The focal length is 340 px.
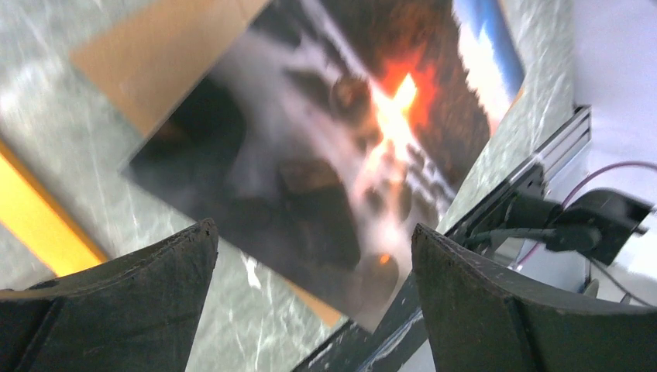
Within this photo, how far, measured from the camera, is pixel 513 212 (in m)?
0.473

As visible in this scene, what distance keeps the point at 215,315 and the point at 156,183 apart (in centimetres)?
11.8

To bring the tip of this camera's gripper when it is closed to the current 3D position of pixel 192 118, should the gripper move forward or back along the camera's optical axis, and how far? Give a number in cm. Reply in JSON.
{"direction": "forward", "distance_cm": 7.8}

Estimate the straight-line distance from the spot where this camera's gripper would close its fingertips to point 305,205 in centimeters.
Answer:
14.6

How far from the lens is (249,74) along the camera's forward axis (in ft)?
0.797

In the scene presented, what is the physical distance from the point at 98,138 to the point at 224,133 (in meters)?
0.077

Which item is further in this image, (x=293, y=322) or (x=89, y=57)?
(x=293, y=322)

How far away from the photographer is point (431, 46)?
13.48 inches

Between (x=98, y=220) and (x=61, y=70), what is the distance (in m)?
0.090

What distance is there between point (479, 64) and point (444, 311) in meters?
0.371

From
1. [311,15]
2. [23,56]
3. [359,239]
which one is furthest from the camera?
[359,239]

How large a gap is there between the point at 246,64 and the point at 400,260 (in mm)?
266

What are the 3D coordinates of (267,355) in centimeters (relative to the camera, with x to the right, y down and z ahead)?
(-5.5, 15.4, 30.7)

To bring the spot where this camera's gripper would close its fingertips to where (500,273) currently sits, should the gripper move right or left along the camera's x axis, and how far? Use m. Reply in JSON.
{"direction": "right", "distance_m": 0.052}

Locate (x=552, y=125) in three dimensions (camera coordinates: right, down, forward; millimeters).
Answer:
(369, -103, 542)

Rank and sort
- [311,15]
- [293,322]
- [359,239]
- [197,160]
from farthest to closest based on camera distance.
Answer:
[359,239], [293,322], [311,15], [197,160]

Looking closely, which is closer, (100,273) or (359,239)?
(100,273)

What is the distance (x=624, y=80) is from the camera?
0.545m

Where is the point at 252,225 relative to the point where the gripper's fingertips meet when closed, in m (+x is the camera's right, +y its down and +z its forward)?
(-0.055, 0.013, 0.122)

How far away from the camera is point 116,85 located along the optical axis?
20.2 cm

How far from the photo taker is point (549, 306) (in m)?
0.060

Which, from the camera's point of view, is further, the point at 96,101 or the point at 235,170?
the point at 235,170

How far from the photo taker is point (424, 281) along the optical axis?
0.129 m

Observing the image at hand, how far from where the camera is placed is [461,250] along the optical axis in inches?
4.24

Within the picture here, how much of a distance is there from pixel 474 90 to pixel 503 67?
6.7 cm

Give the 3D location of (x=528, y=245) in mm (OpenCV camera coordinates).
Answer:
(340, 97, 564)

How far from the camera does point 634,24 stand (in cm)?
50.2
